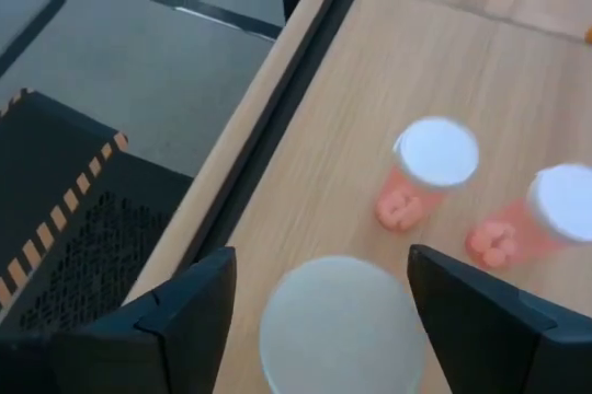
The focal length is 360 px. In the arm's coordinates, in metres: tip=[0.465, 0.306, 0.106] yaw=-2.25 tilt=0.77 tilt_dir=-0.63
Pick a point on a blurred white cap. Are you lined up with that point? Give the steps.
Blurred white cap: at (340, 322)
Where the gripper would land if lowered vertically: (322, 262)
Error right in the picture ≈ 0.004 m
Error up in the picture ≈ -0.019 m
Picture right, in the arm's axes = (cos(yaw), sin(yaw)) = (cos(-2.25), sin(-2.25)) = (-0.628, -0.778)
Picture up, in the arm's axes = (-sin(yaw), cos(yaw)) = (0.778, -0.628)
Move = error right × picture right + error up × picture up = 0.004 × (-0.628, -0.778) + (-0.019) × (0.778, -0.628) = (-0.017, 0.009) m
Goal = tip + move = (0.465, 0.306) + (-0.017, 0.009) = (0.448, 0.315) m
Distance to move = √((-0.017)² + 0.009²) = 0.019 m
Lined up (within 0.02 m)? 0.019 < 0.02, so yes
